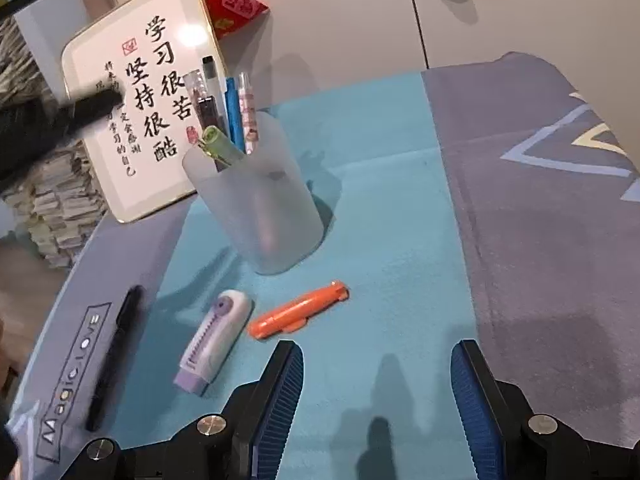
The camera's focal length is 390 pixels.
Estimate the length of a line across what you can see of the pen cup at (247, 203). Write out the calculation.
Real size: about 6.4 cm
Edges: (217, 219), (301, 175)
Size in pixels = sqrt((301 - 217)^2 + (219 - 175)^2) = 95 px
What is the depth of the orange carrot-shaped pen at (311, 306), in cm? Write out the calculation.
Real size: about 7.0 cm
Edges: (251, 336), (348, 288)
Size in pixels = sqrt((348 - 251)^2 + (336 - 288)^2) = 108 px
Depth = focal length * real size / size in pixels = 390 * 7.0 / 108 = 25.3 cm
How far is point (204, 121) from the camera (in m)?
0.23
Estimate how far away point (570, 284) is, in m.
0.22
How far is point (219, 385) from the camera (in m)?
0.23
